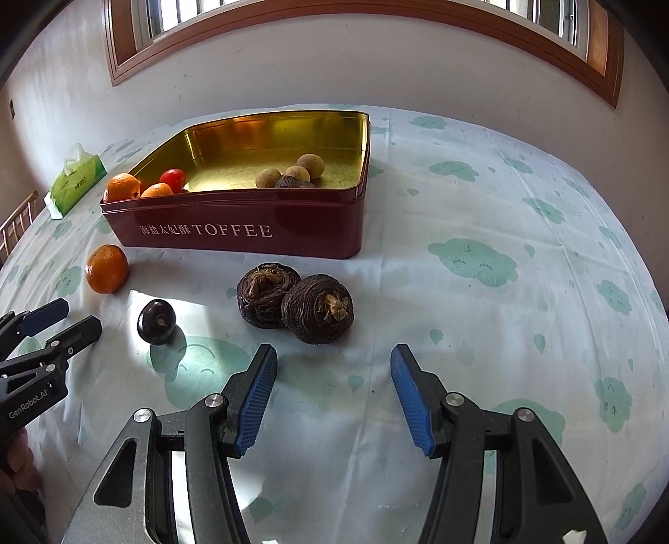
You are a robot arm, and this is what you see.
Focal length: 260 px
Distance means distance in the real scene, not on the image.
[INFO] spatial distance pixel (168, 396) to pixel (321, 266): 0.122 m
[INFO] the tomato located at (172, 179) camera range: 0.214 m
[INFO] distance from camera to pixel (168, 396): 0.110 m
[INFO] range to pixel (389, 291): 0.150 m
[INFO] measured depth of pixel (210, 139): 0.270 m
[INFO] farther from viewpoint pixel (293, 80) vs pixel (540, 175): pixel (293, 80)
